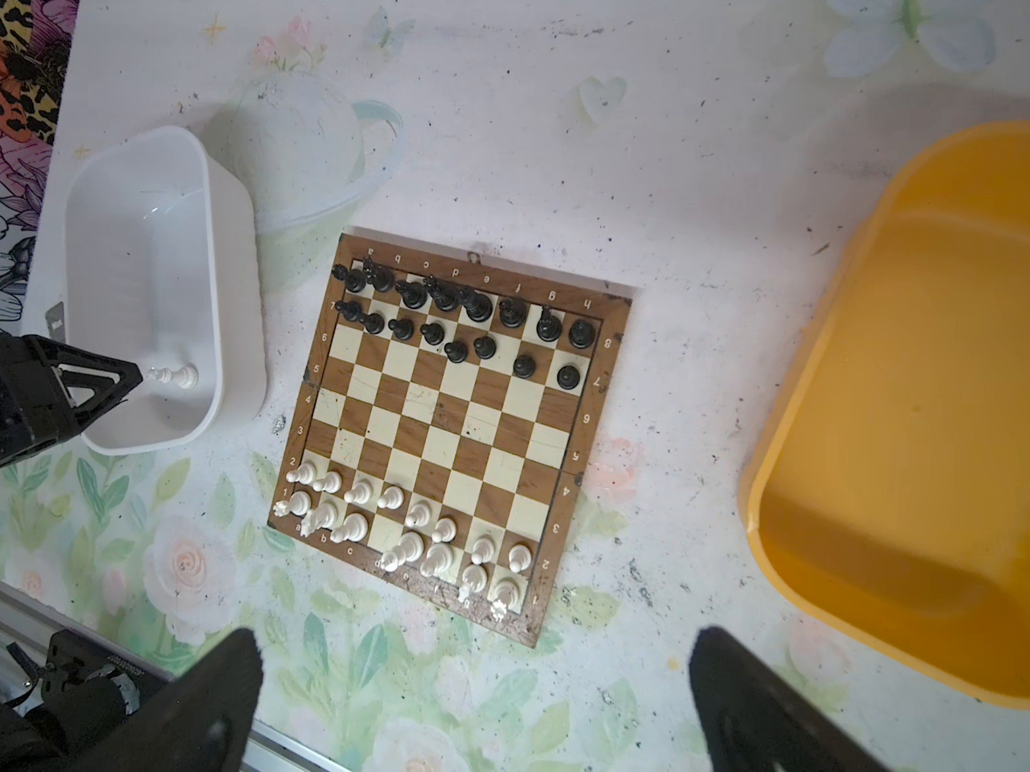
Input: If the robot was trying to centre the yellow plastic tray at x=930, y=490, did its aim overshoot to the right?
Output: No.
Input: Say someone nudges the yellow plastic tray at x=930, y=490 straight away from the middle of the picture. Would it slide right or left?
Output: Right.
